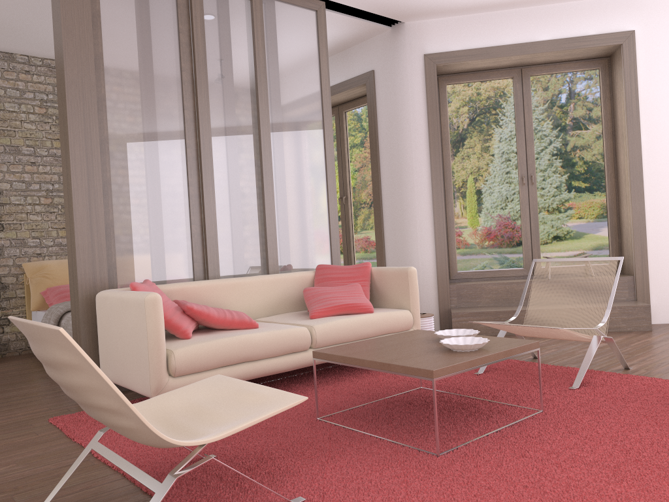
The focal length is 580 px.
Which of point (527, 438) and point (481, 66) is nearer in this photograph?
point (527, 438)

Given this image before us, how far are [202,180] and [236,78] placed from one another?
94 centimetres

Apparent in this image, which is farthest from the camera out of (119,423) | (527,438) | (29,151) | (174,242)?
(29,151)

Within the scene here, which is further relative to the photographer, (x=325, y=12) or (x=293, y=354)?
(x=325, y=12)

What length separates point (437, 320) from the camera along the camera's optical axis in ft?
19.9

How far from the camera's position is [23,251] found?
6246 millimetres

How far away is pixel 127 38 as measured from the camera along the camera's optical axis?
14.0 ft

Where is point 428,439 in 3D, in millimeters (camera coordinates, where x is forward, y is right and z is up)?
(2721, 440, -885)

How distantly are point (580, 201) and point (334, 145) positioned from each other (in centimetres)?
307

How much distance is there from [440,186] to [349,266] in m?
1.70

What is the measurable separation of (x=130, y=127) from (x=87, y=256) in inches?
40.1

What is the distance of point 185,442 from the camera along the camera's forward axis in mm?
1856

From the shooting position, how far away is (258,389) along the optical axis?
2366mm

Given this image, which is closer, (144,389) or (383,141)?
(144,389)

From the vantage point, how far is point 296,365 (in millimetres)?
3751

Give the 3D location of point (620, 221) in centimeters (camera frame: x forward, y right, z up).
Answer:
(605, 299, 31)

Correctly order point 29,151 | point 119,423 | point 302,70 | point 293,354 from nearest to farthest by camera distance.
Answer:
point 119,423 < point 293,354 < point 302,70 < point 29,151

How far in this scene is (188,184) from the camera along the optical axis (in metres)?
4.54

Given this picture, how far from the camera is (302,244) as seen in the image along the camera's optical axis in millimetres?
5125

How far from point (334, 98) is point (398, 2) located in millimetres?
1743

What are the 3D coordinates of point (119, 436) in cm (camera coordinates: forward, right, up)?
(304, -113, -97)

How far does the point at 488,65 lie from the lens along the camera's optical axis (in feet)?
20.1

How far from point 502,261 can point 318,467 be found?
14.2 feet
